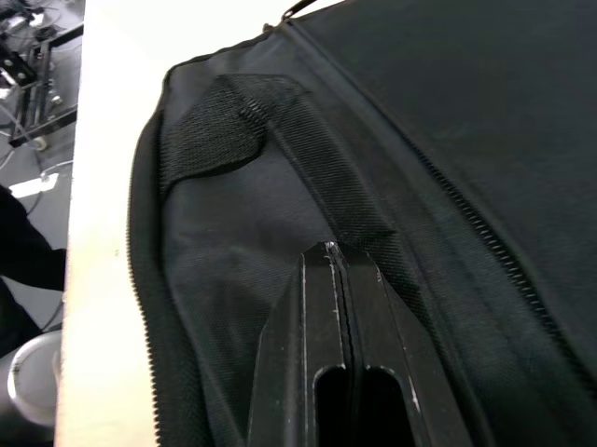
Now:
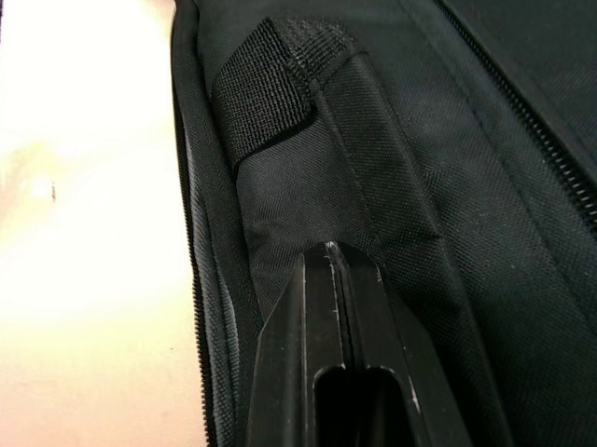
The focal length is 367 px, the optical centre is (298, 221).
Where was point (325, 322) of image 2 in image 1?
on the gripper
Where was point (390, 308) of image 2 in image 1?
on the gripper
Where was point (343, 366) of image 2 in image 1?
on the gripper
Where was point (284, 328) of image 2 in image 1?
on the gripper
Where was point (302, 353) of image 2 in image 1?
on the gripper
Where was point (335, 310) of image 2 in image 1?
on the gripper
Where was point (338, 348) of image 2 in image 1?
on the gripper
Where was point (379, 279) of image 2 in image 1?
on the gripper
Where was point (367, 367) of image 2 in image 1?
on the gripper
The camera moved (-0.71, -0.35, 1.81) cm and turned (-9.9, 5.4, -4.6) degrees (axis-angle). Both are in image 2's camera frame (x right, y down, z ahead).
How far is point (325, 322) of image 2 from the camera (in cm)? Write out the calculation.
Match in image 1: it moves with the camera, so can't triangulate
Depth by eye: about 6.6 cm
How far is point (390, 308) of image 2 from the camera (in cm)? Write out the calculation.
Match in image 1: it moves with the camera, so can't triangulate
Depth by eye: about 6.8 cm
